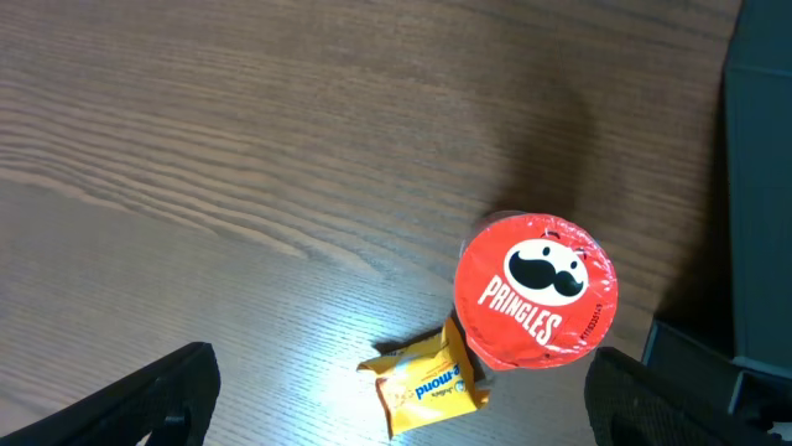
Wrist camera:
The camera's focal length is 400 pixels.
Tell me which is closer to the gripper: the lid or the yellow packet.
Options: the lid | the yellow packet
the lid

